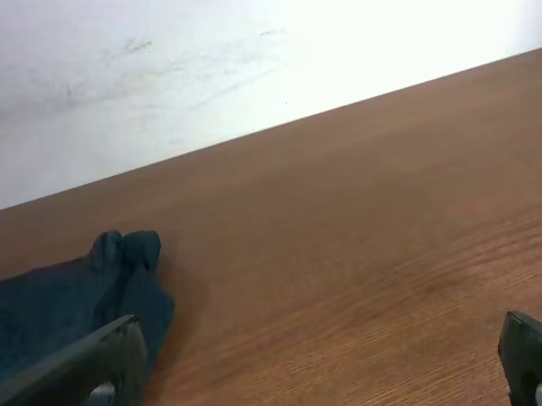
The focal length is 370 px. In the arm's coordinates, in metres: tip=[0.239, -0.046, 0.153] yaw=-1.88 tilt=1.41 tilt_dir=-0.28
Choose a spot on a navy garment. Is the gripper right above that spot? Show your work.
Navy garment: pixel (32, 311)
Spot straight below the gripper: below the picture
Error right in the picture ~ -0.291 m
Error up in the picture ~ 0.148 m
Picture right, in the arm's axes = (cos(yaw), sin(yaw)) = (cos(-1.88), sin(-1.88)) = (-0.304, -0.953)
Picture up, in the arm's axes = (-sin(yaw), cos(yaw)) = (0.953, -0.304)
Move = error right * picture right + error up * picture up = -0.291 * (-0.304, -0.953) + 0.148 * (0.953, -0.304) = (0.230, 0.232) m
New position = tip + move = (0.239, -0.046) + (0.230, 0.232) = (0.469, 0.186) m
Length of the move = sqrt(0.230**2 + 0.232**2) = 0.327 m
Lined up (within 0.02 m)? 0.327 >= 0.02, so no
